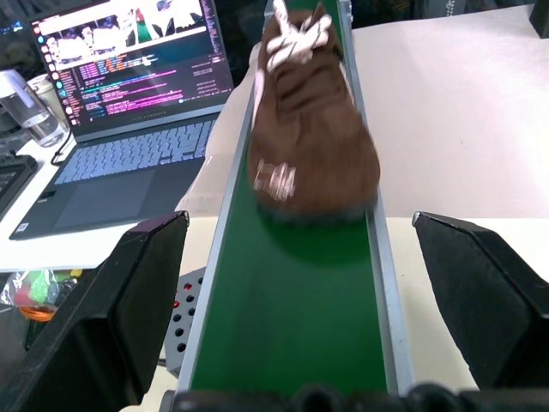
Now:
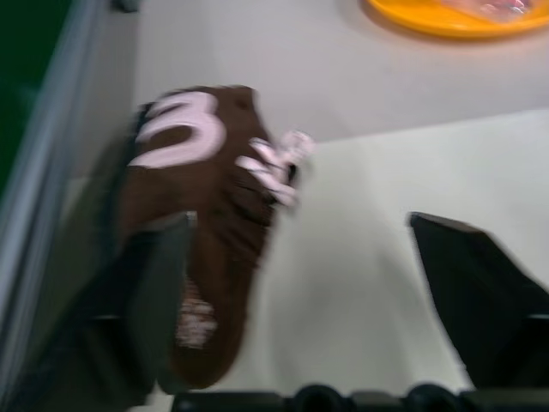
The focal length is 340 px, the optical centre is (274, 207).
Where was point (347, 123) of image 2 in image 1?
out of view
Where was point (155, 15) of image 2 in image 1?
[375, 71]
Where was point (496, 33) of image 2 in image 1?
out of view
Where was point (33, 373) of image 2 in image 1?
on the gripper
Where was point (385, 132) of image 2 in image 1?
out of view
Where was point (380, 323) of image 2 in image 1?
out of view
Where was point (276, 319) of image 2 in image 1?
out of view
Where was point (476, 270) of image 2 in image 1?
on the gripper
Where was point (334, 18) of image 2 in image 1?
out of view
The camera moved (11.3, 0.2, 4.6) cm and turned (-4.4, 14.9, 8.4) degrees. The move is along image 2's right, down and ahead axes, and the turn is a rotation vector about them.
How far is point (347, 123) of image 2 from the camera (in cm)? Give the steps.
Match in image 1: out of view, so can't triangulate
Depth by eye: about 23.0 cm
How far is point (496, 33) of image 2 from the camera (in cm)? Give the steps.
Match in image 1: out of view, so can't triangulate
Depth by eye: about 26.2 cm
